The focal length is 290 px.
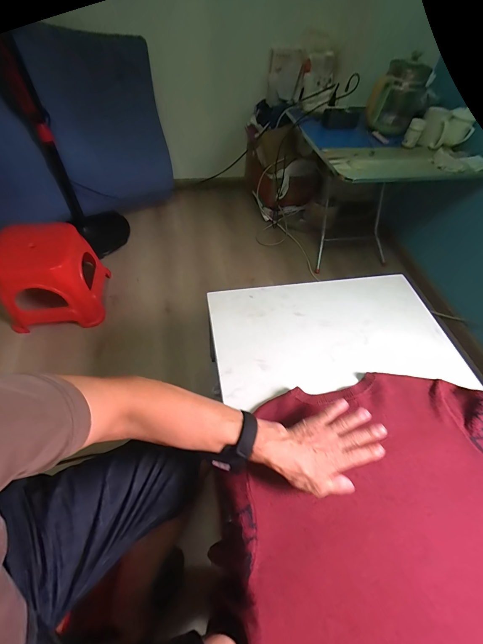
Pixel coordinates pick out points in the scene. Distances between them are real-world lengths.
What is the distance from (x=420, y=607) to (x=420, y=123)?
1.242 meters

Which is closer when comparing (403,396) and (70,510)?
(70,510)

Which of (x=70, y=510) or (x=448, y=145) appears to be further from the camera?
(x=448, y=145)

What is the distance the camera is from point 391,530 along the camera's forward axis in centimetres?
39.9

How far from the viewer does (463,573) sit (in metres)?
0.376

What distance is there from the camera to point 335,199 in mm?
1414

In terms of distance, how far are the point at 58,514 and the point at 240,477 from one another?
265mm

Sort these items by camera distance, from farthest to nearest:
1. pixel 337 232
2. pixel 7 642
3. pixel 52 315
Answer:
1. pixel 337 232
2. pixel 52 315
3. pixel 7 642

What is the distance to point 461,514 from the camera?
41.5 cm

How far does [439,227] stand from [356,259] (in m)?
0.345

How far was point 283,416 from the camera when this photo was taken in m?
0.481

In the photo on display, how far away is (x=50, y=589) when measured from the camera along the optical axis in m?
0.370

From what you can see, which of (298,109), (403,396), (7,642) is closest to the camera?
(7,642)

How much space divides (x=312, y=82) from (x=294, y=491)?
1.557 m

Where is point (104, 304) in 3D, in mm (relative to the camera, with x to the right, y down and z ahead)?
(-533, -67, 1113)

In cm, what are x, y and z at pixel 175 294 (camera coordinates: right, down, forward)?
(-27.4, -11.2, 117.9)

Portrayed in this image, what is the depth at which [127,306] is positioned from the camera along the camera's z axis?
3.730 feet

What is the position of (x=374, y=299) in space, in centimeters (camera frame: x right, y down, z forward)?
(31.0, -5.1, 66.3)

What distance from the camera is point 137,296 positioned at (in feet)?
3.831

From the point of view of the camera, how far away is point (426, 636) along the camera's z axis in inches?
13.40

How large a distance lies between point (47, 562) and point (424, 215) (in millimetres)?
1542

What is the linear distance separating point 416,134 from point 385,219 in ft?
1.174

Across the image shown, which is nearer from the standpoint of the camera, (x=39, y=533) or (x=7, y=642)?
(x=7, y=642)
